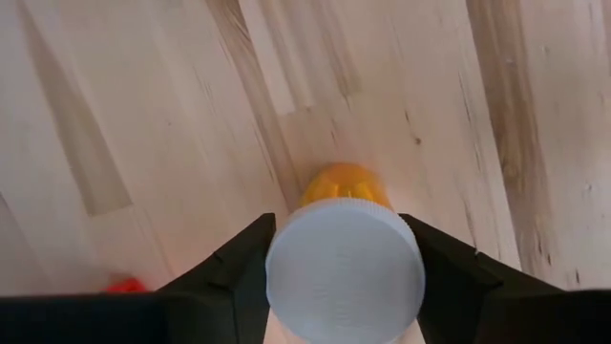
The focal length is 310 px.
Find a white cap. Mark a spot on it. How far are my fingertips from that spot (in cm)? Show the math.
Where the fingertips would meet: at (341, 225), depth ≈ 10.9 cm
White cap: at (345, 267), depth ≈ 8.2 cm
Forward = object depth - fingertip depth = 8.2 - 10.9 = -2.7 cm
Right of the fingertips ≈ -0.2 cm
Down from the fingertips ≈ 0.6 cm
Total distance = √(forward² + right² + down²) = √((-2.7)² + (-0.2)² + 0.6²) = 2.8 cm
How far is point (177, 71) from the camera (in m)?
0.15
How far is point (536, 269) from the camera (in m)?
0.14
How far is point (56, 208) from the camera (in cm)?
17.9
